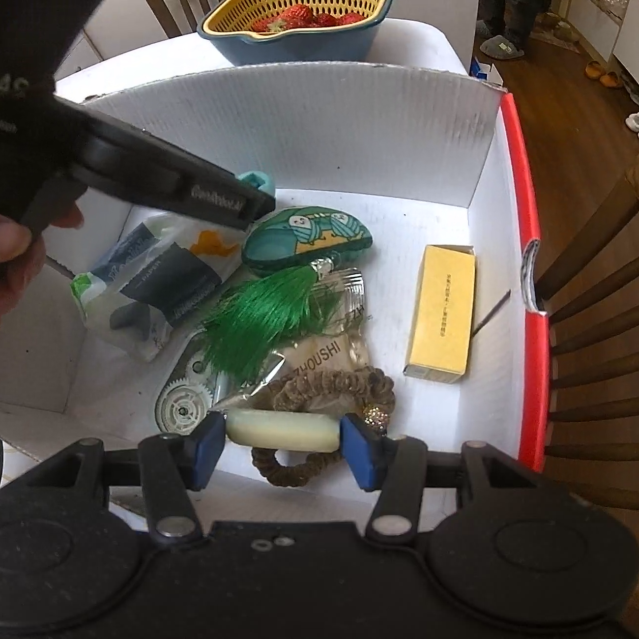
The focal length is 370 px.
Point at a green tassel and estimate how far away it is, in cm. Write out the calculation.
Location: (264, 313)
Edge pixels: (206, 360), (313, 285)
Apparent span = sqrt((313 - 206)^2 + (360 - 285)^2) = 131 px
Real span ≈ 6.8 cm
Distance from the camera = focal length * real span / apparent span = 370 * 6.8 / 131 = 19.2 cm
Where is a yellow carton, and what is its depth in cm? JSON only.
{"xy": [439, 344], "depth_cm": 17.5}
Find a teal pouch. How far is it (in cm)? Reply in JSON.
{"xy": [297, 236], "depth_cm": 18.1}
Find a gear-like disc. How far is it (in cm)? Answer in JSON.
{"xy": [185, 402], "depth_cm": 20.7}
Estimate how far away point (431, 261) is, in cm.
18.5
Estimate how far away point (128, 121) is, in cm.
19.0
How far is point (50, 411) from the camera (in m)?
0.21
